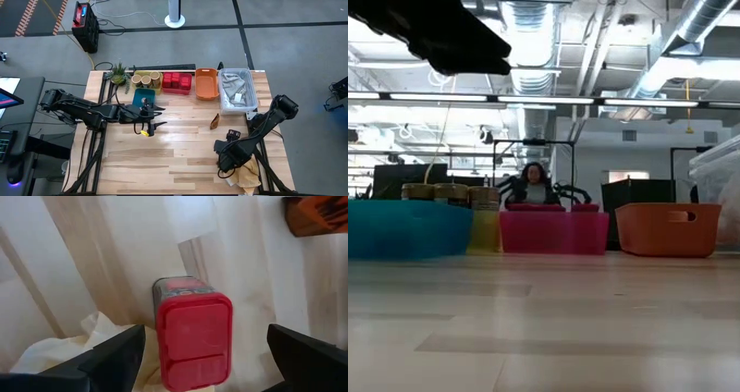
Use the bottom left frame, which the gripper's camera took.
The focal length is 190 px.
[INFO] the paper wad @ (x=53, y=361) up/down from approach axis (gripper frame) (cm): down: 3.2
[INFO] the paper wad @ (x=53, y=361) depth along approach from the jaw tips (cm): 1.5
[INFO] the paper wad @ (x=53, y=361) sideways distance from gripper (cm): left: 10.8
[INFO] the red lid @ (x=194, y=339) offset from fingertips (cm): left: 0.8, down: 0.1, back: 0.6
